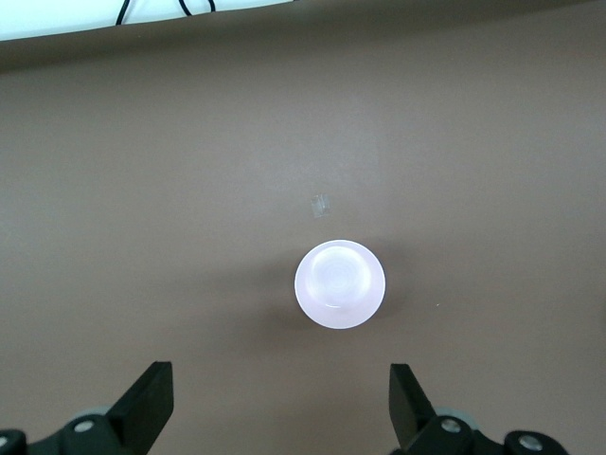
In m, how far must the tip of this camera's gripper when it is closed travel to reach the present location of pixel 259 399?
0.438

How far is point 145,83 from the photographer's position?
515mm

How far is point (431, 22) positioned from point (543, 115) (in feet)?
0.660

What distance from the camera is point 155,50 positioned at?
1.677ft

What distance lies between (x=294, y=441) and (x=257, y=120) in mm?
480

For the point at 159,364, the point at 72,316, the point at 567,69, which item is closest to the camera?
the point at 159,364

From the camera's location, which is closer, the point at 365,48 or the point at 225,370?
the point at 365,48

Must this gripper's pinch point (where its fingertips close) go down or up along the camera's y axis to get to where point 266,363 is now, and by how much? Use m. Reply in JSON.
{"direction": "down", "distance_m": 0.135}

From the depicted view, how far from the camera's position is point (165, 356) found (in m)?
0.550

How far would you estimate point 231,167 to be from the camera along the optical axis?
520 mm

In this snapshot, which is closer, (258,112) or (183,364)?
(258,112)

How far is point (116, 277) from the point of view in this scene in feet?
1.768

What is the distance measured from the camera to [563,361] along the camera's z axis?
0.537m

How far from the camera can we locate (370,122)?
1.671 ft

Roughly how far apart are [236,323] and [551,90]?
1.808ft

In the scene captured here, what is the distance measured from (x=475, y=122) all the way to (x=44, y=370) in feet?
2.405

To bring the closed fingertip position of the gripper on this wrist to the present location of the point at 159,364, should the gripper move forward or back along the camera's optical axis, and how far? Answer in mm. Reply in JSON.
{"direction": "back", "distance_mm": 20}

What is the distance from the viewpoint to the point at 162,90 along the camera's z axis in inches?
20.31

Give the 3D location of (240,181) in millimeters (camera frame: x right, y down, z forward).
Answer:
(-94, -71, 522)

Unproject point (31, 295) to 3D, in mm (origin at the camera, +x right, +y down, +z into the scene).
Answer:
(-410, 95, 544)

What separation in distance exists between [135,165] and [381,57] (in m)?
0.376

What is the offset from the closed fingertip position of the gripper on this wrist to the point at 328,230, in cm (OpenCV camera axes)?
(4.2, -6.3, 36.2)

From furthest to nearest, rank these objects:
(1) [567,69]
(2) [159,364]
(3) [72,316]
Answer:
(3) [72,316] > (1) [567,69] > (2) [159,364]

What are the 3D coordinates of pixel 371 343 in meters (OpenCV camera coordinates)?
(0.097, 0.165, 0.541)

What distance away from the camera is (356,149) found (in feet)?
1.685

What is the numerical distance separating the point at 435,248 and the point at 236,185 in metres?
0.298

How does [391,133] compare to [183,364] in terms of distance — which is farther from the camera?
[183,364]
